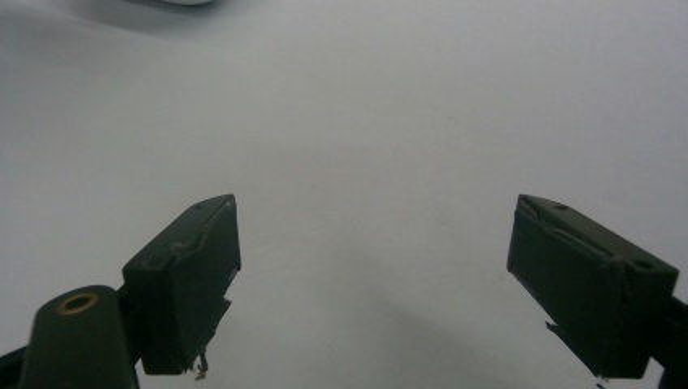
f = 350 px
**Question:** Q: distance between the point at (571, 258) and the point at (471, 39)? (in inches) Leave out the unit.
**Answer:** 8.8

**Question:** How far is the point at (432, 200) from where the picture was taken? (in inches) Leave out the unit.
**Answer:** 6.6

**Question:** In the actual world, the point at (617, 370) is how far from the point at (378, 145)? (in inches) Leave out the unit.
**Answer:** 5.4

